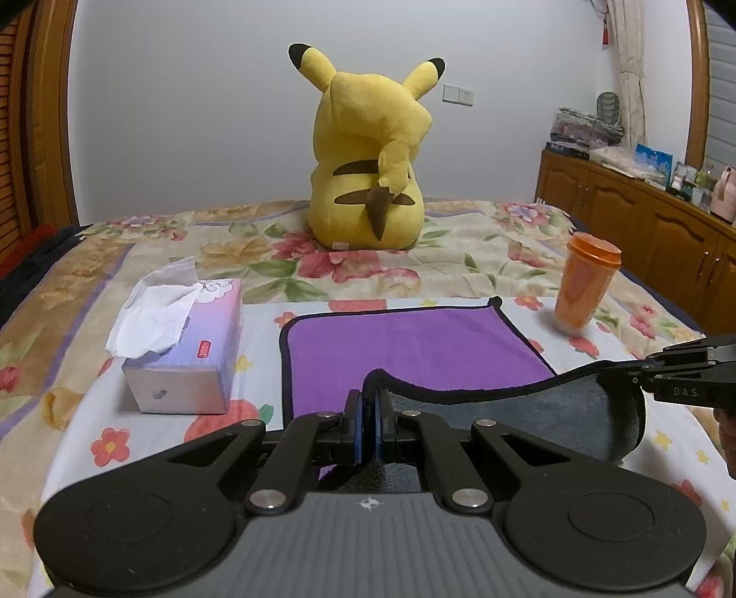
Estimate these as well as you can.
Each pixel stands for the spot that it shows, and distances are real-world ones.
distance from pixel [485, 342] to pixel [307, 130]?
137.5 centimeters.
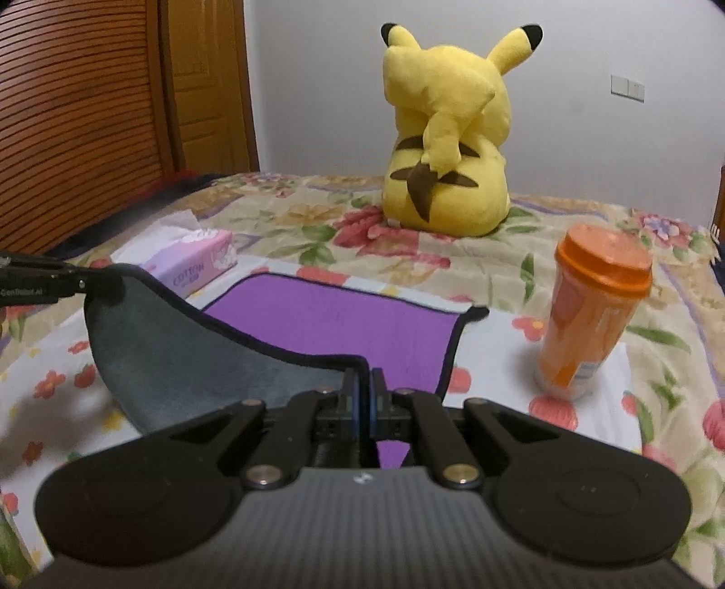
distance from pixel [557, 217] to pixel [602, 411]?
51.9 centimeters.
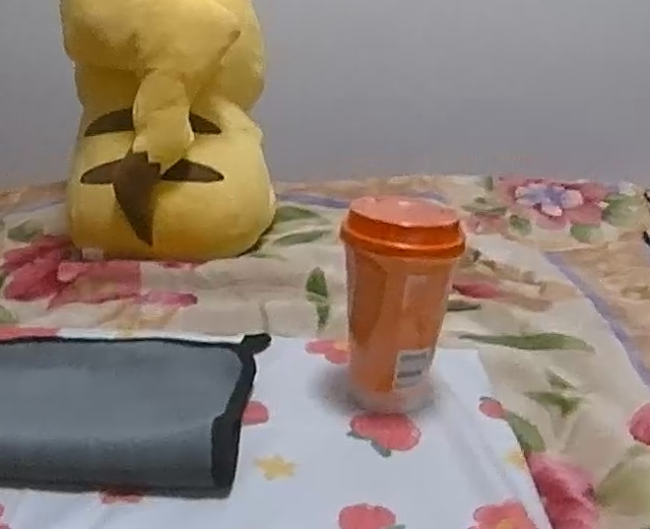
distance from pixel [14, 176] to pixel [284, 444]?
156.8 centimeters.
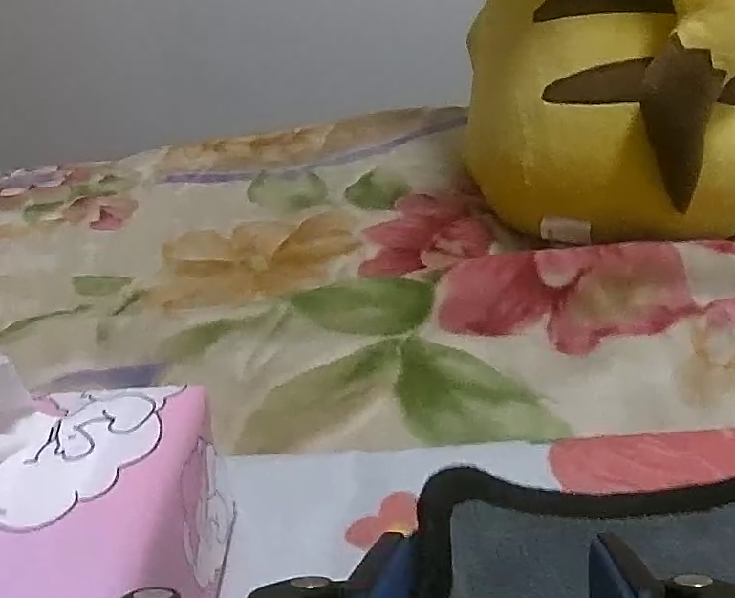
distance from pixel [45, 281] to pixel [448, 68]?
107.1 centimeters.
